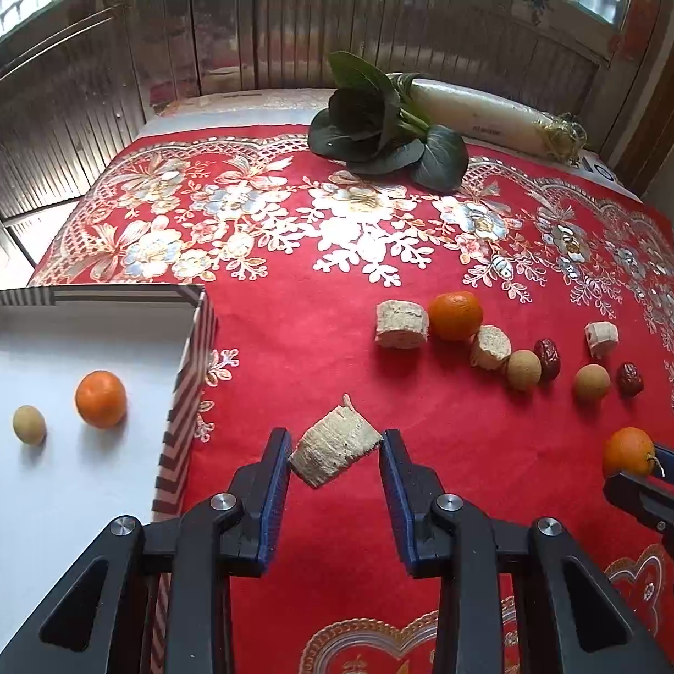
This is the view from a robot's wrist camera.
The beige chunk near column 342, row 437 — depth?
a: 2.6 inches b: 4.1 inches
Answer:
b
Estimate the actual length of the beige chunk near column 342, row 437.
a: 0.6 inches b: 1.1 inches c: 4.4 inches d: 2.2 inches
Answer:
b
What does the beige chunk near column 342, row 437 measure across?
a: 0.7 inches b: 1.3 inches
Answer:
a
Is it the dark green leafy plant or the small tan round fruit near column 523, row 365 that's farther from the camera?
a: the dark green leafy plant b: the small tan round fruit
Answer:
a
